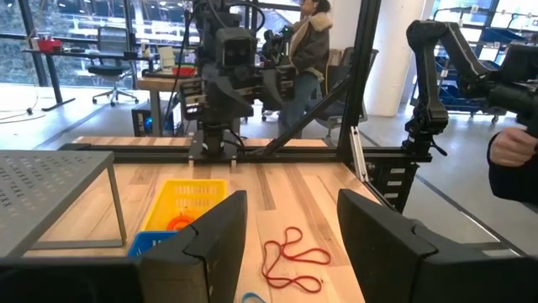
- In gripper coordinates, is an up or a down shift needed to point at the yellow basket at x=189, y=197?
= down
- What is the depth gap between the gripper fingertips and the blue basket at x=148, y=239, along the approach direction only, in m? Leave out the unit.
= 0.204
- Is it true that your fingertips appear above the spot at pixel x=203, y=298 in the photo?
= yes
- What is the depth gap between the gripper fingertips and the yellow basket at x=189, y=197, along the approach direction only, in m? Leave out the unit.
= 0.358
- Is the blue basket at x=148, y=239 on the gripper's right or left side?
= left
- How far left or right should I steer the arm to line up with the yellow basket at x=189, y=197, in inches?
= left 6.5
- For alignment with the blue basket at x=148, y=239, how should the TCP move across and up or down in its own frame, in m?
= left 0.174; down 0.175
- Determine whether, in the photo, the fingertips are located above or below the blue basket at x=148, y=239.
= above
